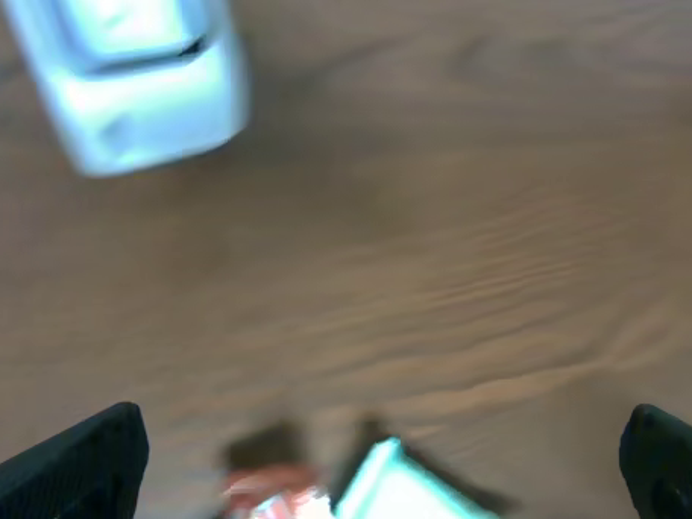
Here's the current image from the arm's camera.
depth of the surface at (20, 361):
27 centimeters
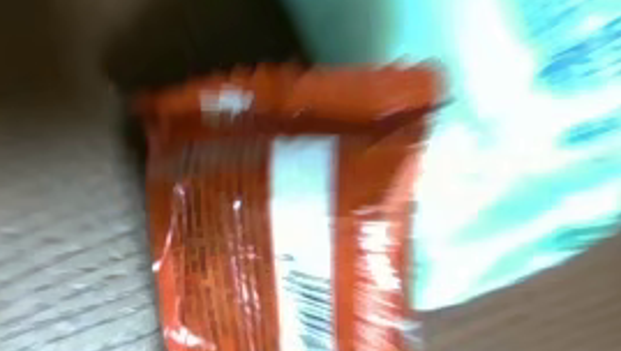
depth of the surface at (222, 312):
12 centimeters
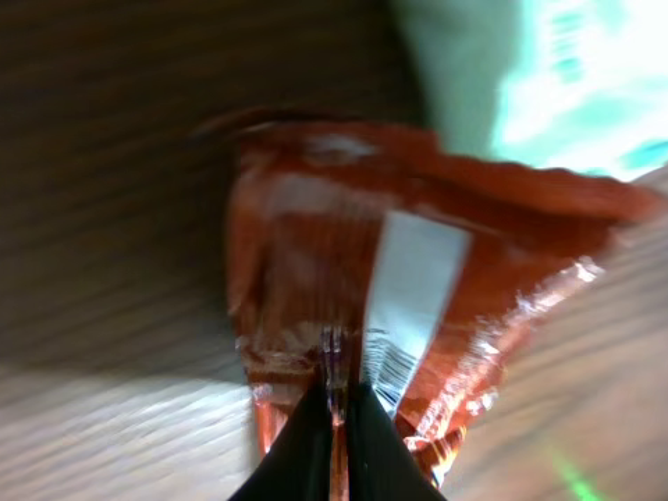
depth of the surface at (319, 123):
7 centimeters
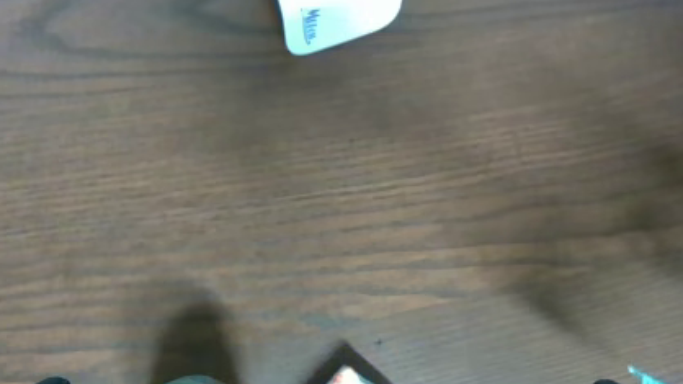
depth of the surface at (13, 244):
34 centimeters
